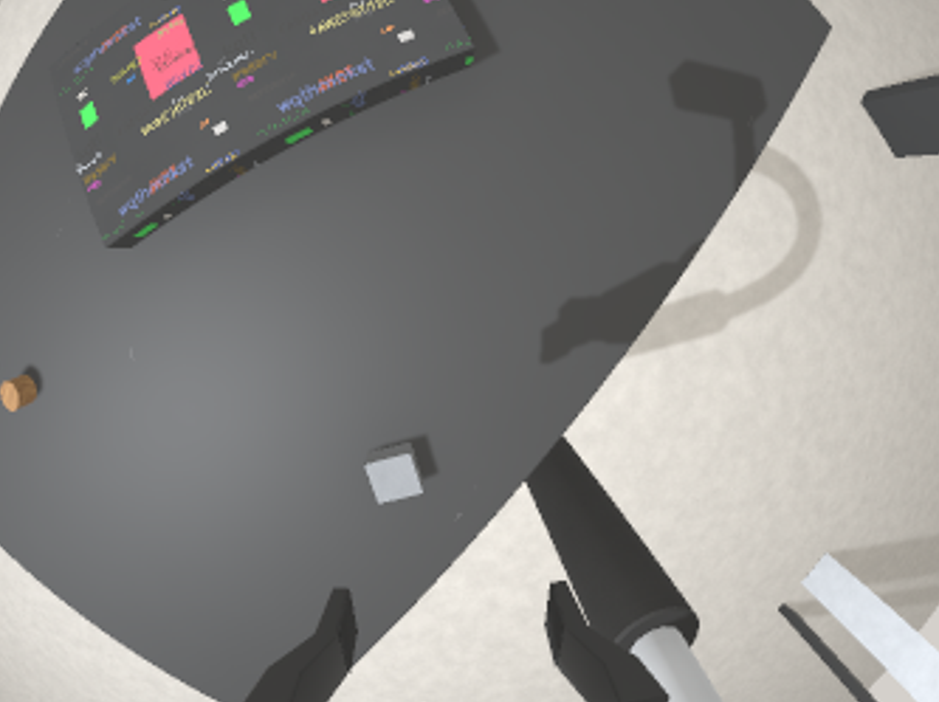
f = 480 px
Tell me how much farther the gripper must advance to line up with the block at [393, 472].
=> About 14.6 centimeters
Tell me how much farther the gripper must advance to line up with the cylinder.
=> About 13.2 centimeters
Tell me how much farther the gripper must advance to line up with the box at [252, 57].
=> About 13.6 centimeters
Tell me how much farther the gripper must advance to line up with the spot at pixel [658, 297].
=> About 17.4 centimeters
Tell me how much farther the gripper must advance to line up with the spot at pixel [430, 351].
=> About 16.7 centimeters
Would you say the block at [393, 472] is left or right of the gripper?
=> Left
